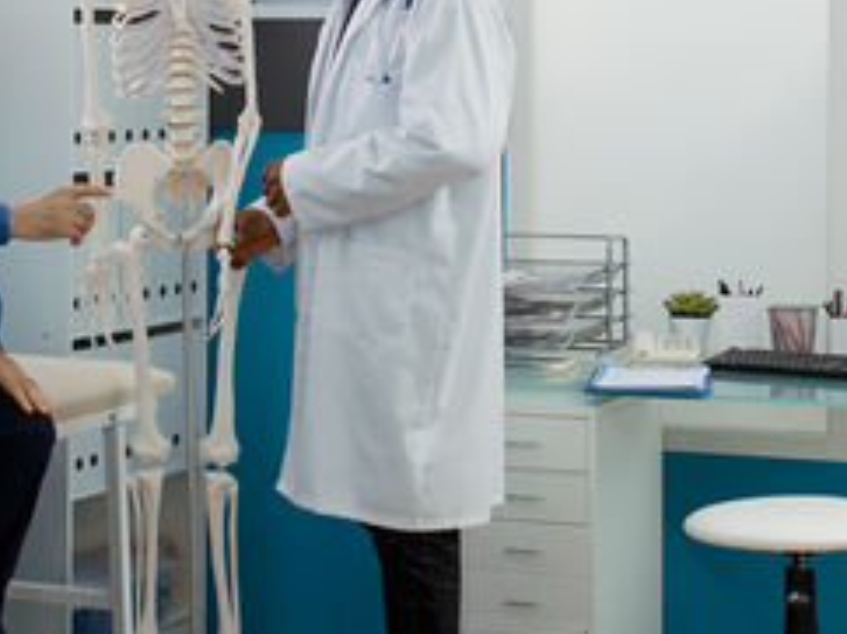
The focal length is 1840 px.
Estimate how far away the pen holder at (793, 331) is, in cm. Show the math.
Edges: (768, 328), (819, 328)
Physical span ≈ 9.5 cm
Span in pixels = 819 - 768 = 51 px
Distance = focal length * physical span / span in pixels = 1840 * 9.5 / 51 = 342.7 cm
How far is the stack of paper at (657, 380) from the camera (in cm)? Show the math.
Edges: (587, 380), (711, 383)
Physical span ≈ 21.8 cm
Span in pixels = sqrt((711 - 587)^2 + (383 - 380)^2) = 124 px
Distance = focal length * physical span / span in pixels = 1840 * 21.8 / 124 = 323.5 cm
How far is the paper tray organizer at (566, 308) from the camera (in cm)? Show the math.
Edges: (564, 233), (564, 366)
Physical span ≈ 25.4 cm
Span in pixels = 366 - 233 = 133 px
Distance = focal length * physical span / span in pixels = 1840 * 25.4 / 133 = 351.4 cm
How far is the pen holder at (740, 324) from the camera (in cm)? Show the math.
Edges: (741, 295), (741, 348)
Physical span ≈ 10.0 cm
Span in pixels = 348 - 295 = 53 px
Distance = focal length * physical span / span in pixels = 1840 * 10.0 / 53 = 347.2 cm
